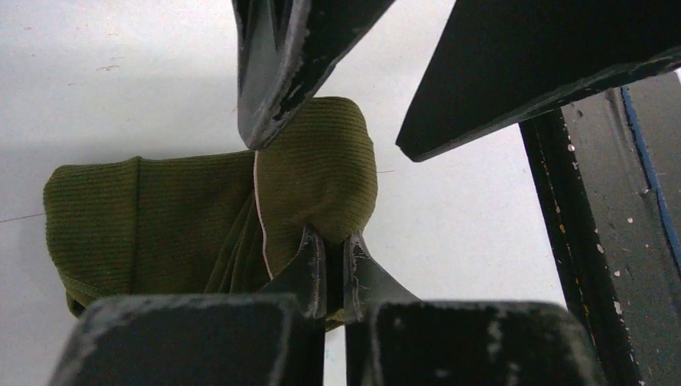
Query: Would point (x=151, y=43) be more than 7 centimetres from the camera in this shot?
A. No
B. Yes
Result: B. Yes
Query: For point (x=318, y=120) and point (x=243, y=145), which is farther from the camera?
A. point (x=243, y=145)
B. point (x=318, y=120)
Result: A. point (x=243, y=145)
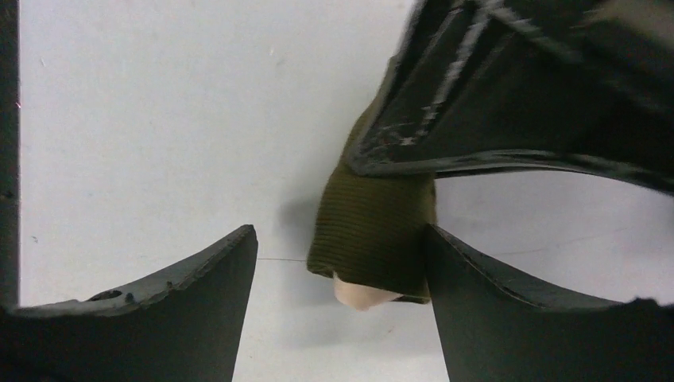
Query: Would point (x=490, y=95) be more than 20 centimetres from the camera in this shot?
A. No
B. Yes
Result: A. No
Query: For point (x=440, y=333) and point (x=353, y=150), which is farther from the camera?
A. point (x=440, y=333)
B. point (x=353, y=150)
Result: B. point (x=353, y=150)
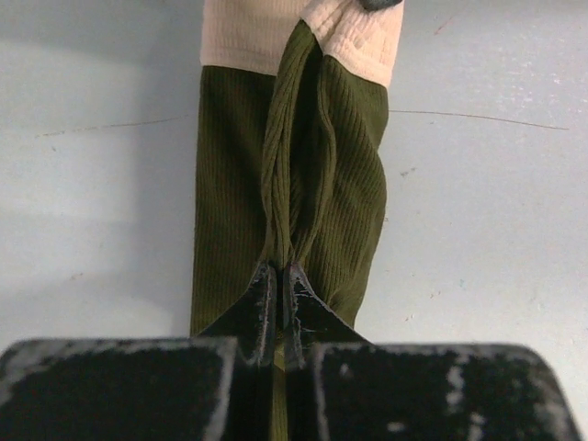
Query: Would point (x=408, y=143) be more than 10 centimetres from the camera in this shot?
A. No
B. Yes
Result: B. Yes
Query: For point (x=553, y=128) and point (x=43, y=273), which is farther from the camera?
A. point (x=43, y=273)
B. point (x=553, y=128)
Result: B. point (x=553, y=128)
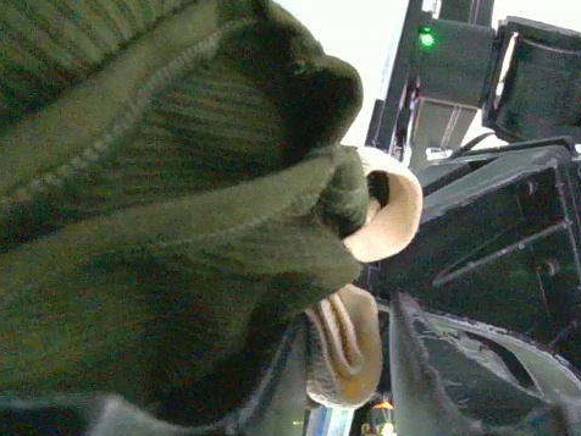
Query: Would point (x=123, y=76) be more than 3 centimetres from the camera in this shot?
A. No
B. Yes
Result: B. Yes
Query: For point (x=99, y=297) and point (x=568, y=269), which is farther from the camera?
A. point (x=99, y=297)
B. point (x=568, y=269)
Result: B. point (x=568, y=269)
